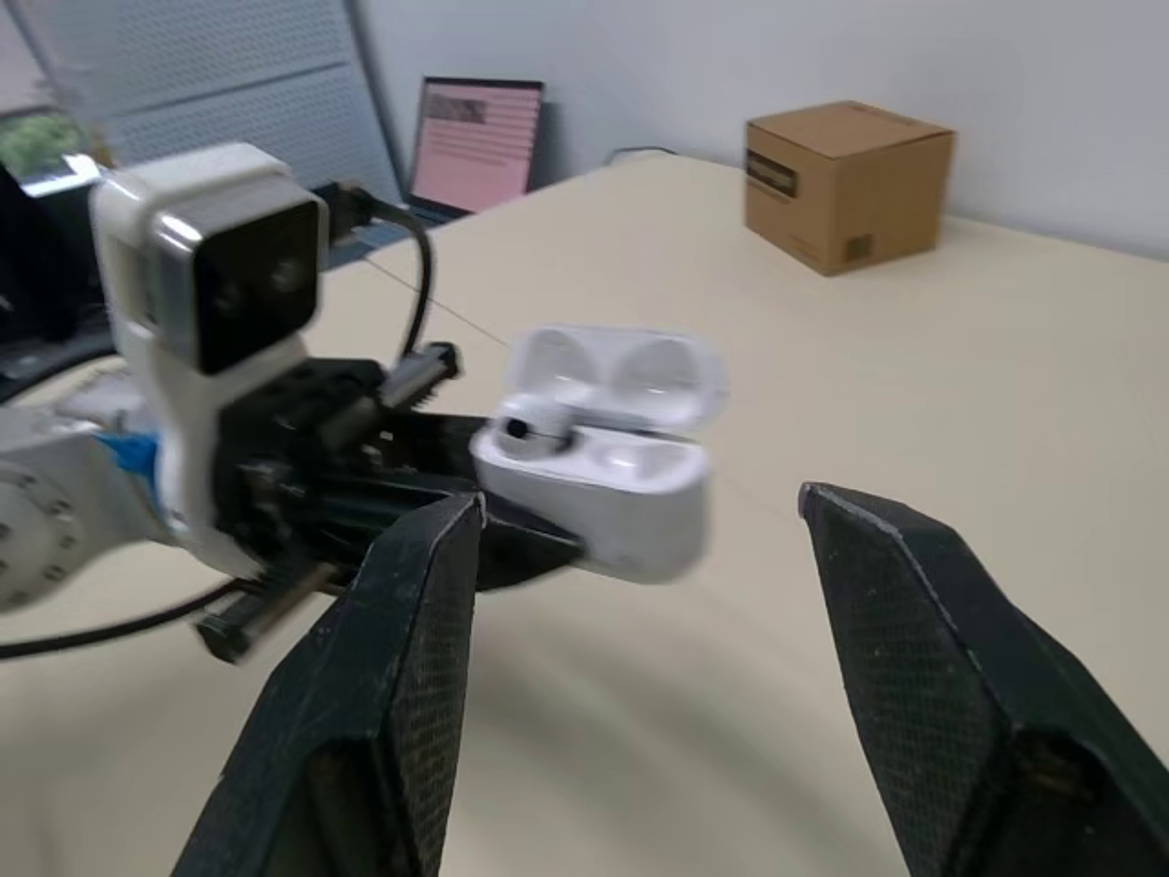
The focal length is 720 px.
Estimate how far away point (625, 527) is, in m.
0.144
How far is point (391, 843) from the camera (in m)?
0.063
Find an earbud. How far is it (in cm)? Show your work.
Pixel: (534, 424)
Opposite edges: (533, 395), (533, 457)
Size in the image = 457 - 395 = 62 px
True size ~ 1.4 cm
Depth = focal length * true size / size in the image = 720 * 1.4 / 62 = 16.3 cm
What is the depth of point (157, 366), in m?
0.176
